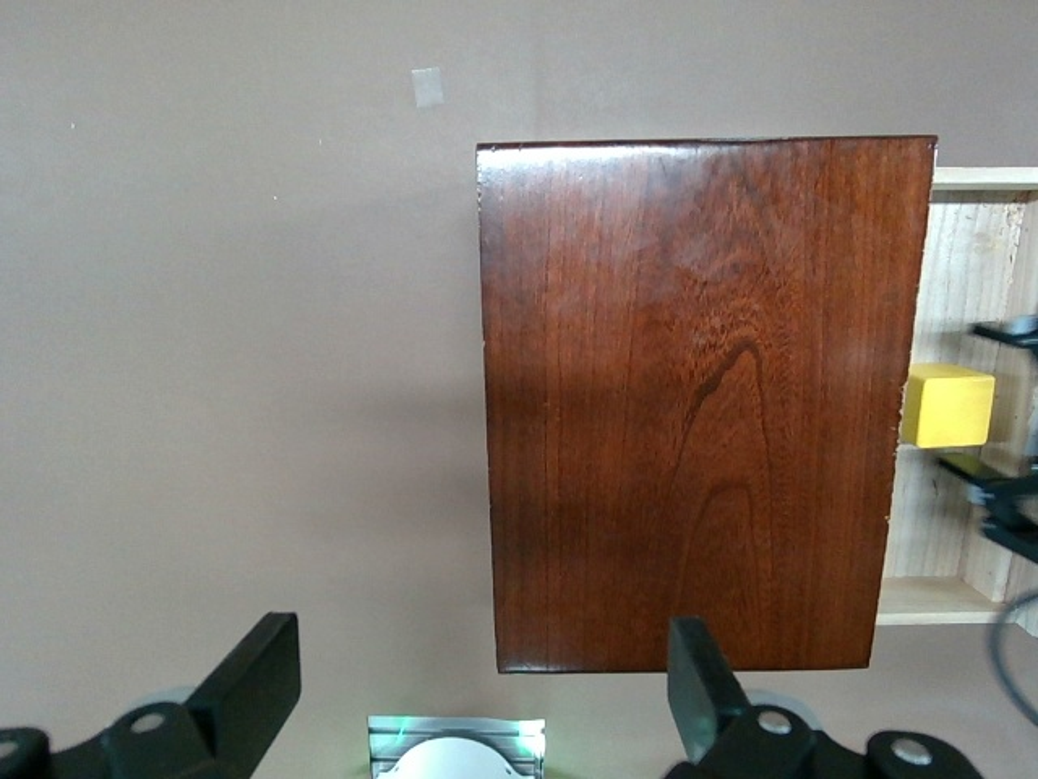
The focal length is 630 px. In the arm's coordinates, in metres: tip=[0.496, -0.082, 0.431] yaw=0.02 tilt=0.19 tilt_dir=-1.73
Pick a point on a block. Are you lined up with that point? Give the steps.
Block: at (949, 398)
Where the gripper would land: (519, 398)
Error right in the image ≈ 0.290 m
Error up in the image ≈ -0.016 m
Image right, in the arm's axes = (cos(yaw), sin(yaw)) = (cos(0.02), sin(0.02)) = (1.000, 0.020)
Image up, in the arm's axes = (-sin(yaw), cos(yaw)) = (-0.020, 1.000)
Move = error right · image right + error up · image up = 0.290 · (1.000, 0.020) + (-0.016) · (-0.020, 1.000) = (0.290, -0.010) m
Goal = tip + move = (0.496, -0.082) + (0.290, -0.010) = (0.786, -0.092) m
Distance to move = √(0.290² + (-0.010)²) = 0.290 m
Lined up (within 0.02 m)? 0.290 ≥ 0.02, so no
